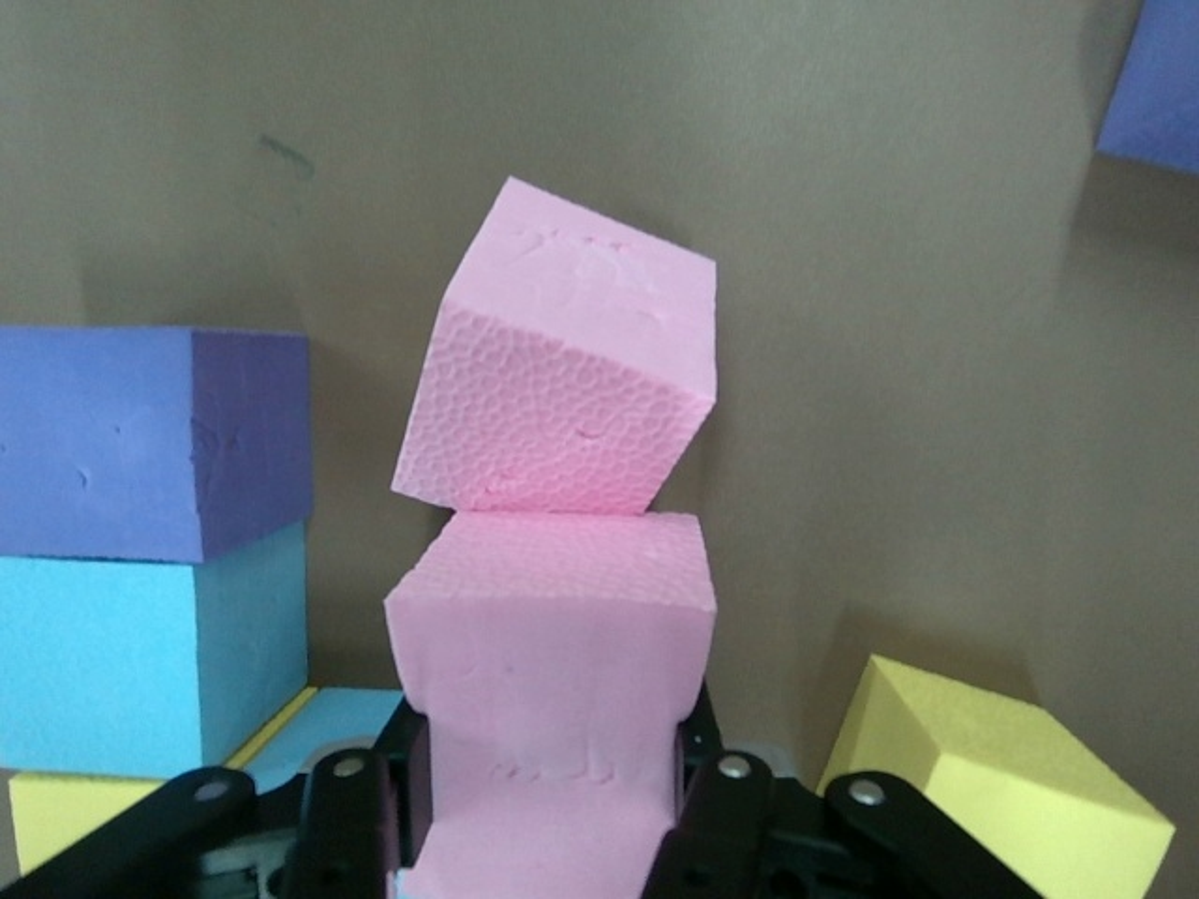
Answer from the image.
Q1. From this photo, how wide is the pink block near <568, 388> in centimeters?
A1. 5.7 cm wide.

Q2. If I'm looking through this camera, how far away is the pink block near <568, 388> in centimeters?
A2. Estimated at 14.9 cm.

